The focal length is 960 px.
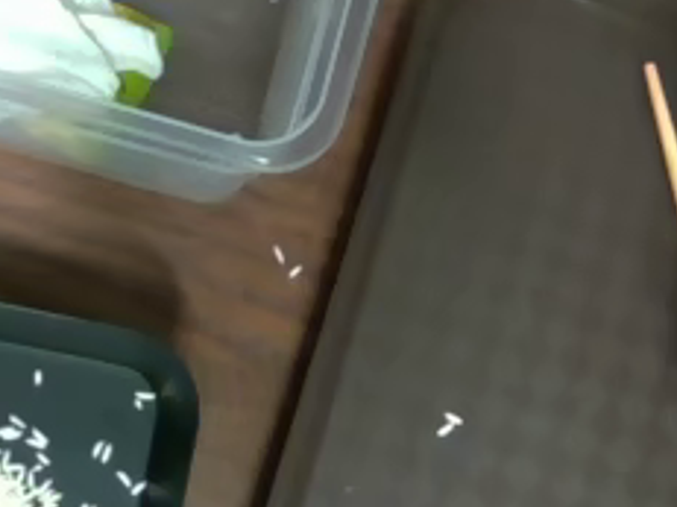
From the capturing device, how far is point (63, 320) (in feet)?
1.01

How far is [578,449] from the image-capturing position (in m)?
0.36

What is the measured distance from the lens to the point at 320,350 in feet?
1.13

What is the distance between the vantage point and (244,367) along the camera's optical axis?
13.37 inches

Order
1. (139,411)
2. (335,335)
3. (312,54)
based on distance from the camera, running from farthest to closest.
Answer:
(335,335) → (139,411) → (312,54)

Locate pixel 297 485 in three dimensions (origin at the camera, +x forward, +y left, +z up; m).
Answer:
(0.334, 0.015, -0.081)

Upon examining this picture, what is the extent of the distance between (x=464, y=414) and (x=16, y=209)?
0.18 metres

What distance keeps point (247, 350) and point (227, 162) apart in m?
0.10

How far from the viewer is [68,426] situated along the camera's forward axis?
317mm

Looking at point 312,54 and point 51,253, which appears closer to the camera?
point 312,54

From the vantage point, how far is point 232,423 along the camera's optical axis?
33.5 centimetres

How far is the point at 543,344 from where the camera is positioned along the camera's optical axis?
1.205ft

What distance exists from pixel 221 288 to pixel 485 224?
103 millimetres

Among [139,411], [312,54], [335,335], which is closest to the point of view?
[312,54]

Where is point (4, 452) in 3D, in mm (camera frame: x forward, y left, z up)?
(310, 113, -67)

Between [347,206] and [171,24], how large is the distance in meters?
0.10

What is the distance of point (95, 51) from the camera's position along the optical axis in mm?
305

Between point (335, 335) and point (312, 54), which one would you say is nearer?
point (312, 54)

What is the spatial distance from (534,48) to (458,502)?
0.581ft

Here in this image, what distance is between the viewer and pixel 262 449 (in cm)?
33.6

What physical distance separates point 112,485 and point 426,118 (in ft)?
0.58

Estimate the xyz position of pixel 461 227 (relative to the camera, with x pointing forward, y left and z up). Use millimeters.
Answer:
(367, -44, 10)
